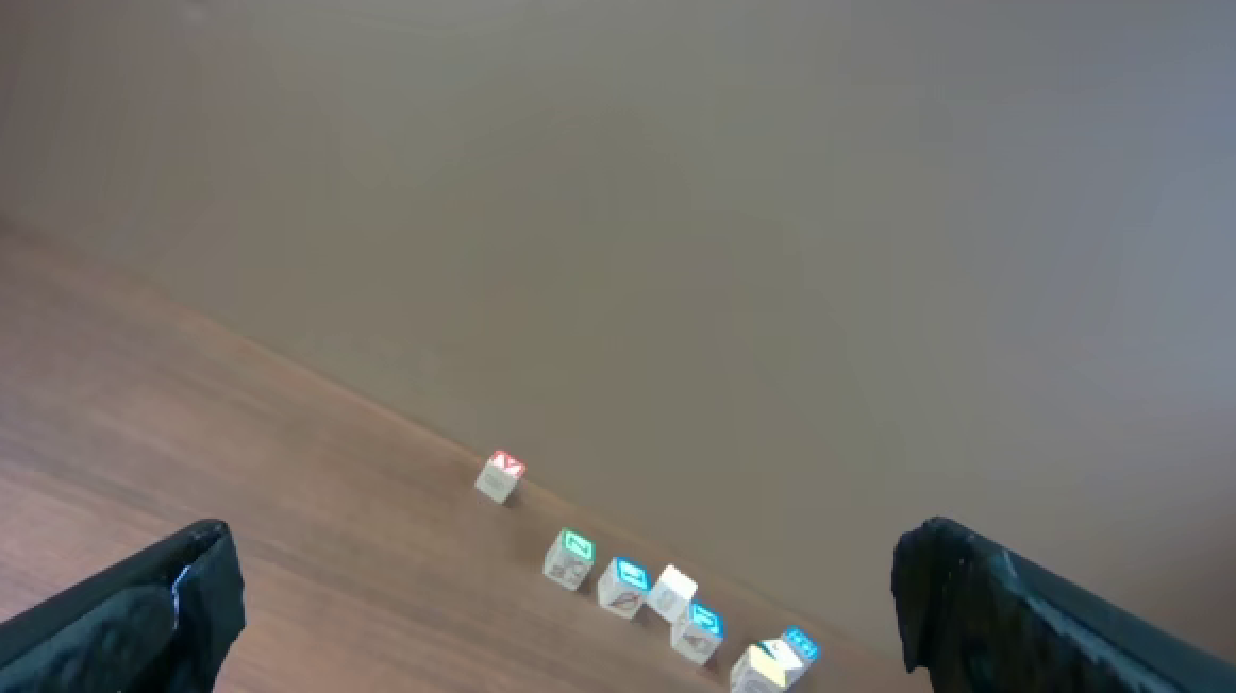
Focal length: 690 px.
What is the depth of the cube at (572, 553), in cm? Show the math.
True size ≈ 4.1 cm
Edge pixels: (556, 582), (583, 536)
Size in the image = √((583 - 556)² + (582 - 536)²) = 53 px
Distance from the camera = focal length · true size / size in the image = 690 · 4.1 / 53 = 53.4 cm
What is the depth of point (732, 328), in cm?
64.0
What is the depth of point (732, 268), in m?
0.626
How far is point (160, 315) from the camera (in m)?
0.601
